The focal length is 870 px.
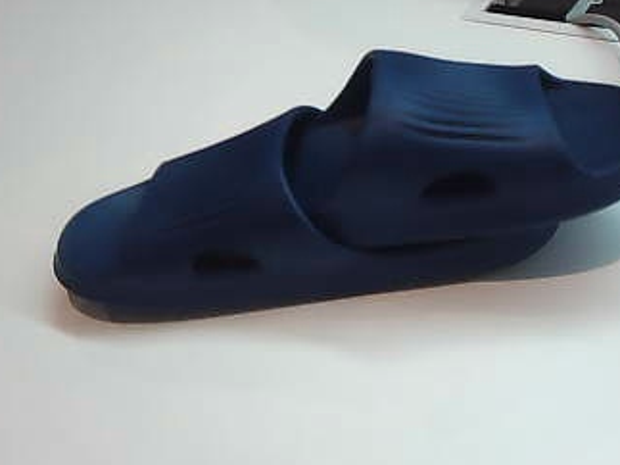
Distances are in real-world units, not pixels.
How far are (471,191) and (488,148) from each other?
0.023 metres

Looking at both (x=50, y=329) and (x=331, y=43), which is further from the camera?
(x=331, y=43)

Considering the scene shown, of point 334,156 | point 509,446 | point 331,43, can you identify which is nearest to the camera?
point 509,446

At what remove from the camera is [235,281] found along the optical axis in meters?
0.467

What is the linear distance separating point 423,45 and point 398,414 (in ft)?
1.149

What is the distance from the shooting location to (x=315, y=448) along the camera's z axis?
405mm

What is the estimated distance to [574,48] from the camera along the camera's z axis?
24.58 inches

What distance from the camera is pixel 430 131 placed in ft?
1.337

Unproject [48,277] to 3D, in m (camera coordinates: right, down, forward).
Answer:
(-0.156, 0.027, 0.541)

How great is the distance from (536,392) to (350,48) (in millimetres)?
366

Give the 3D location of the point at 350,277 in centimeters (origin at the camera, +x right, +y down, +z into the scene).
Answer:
(2.1, 2.4, 46.3)

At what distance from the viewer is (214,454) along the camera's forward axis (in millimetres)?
415

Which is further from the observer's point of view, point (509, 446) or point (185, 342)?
point (185, 342)

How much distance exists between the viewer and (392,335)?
44.8 centimetres

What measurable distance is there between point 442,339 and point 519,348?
0.128 feet

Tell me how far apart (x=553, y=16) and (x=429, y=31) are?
9.8 cm

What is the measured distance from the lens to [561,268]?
18.15 inches

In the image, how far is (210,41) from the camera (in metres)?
0.738

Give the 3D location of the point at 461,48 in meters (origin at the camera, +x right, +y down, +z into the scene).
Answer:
(0.115, -0.139, 0.654)

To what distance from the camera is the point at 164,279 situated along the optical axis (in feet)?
1.540

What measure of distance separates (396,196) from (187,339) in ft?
0.466

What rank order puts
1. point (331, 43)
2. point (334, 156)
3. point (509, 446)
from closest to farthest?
point (509, 446) < point (334, 156) < point (331, 43)
